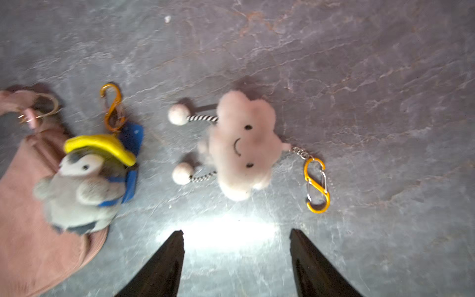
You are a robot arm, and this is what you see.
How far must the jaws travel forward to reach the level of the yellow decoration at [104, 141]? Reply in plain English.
Looking down the gripper's axis, the fingertips are behind the yellow decoration at [104, 141] by 8.0cm.

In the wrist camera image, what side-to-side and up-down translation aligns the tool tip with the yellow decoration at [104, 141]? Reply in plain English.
Lining up the fingers on the yellow decoration at [104, 141] means moving them 12.5cm to the left and 2.0cm up.

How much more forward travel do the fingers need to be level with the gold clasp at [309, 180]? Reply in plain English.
The axial distance from the jaws to the gold clasp at [309, 180] is 8.2cm.

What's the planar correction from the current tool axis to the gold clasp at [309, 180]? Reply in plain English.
The alignment correction needed for the gold clasp at [309, 180] in the gripper's frame is 7.9cm to the right and 2.2cm down.

